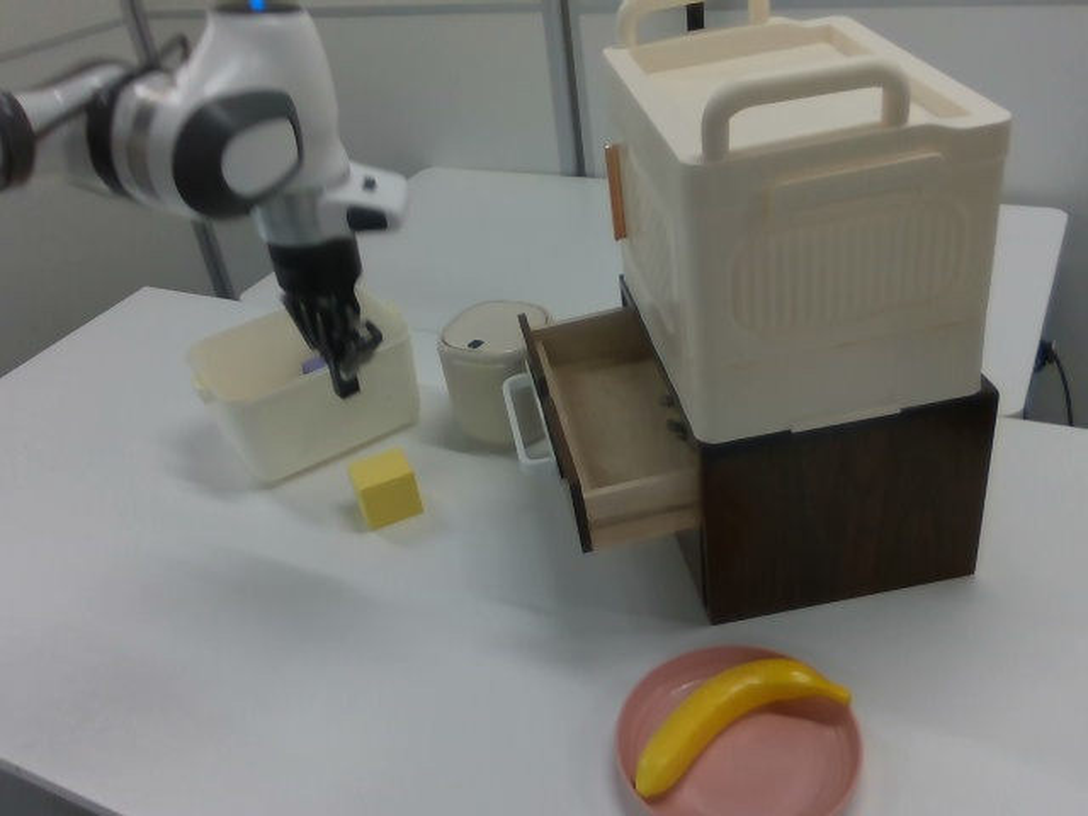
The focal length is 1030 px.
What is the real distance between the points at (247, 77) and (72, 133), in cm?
13.5
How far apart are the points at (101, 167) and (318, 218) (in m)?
0.16
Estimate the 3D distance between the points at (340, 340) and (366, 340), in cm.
4.9
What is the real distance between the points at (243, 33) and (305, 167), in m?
0.11
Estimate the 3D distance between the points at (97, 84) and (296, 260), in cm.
19.7
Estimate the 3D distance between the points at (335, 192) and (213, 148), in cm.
13.2
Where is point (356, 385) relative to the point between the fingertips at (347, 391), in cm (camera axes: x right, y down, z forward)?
1.1, -0.6, -1.5
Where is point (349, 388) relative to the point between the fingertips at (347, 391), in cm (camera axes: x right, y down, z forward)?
0.5, -0.3, -2.0
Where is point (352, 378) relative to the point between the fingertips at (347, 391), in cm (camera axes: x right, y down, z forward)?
0.9, -1.2, -2.2
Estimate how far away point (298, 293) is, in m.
0.88
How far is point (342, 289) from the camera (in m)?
0.89
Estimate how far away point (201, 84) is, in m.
0.72
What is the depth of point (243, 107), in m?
0.73
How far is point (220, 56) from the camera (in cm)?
73.5
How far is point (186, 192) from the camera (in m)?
0.72
